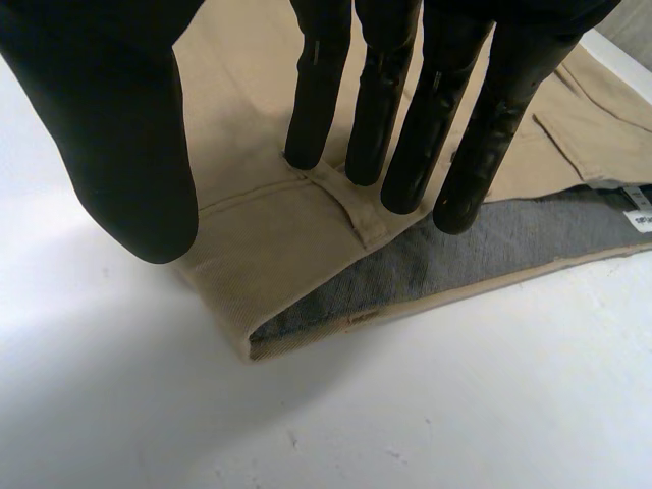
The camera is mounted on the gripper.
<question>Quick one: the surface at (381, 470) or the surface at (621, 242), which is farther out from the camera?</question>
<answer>surface at (621, 242)</answer>
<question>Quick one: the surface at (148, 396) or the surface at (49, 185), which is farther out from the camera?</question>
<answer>surface at (49, 185)</answer>
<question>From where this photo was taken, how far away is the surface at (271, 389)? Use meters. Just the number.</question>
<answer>0.123</answer>
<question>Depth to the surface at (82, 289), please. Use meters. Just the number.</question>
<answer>0.124</answer>
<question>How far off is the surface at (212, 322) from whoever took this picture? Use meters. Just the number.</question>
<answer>0.129</answer>
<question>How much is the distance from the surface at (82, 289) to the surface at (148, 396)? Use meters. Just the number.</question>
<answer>0.040</answer>
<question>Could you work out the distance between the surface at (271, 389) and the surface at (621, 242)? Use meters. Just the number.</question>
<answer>0.211</answer>
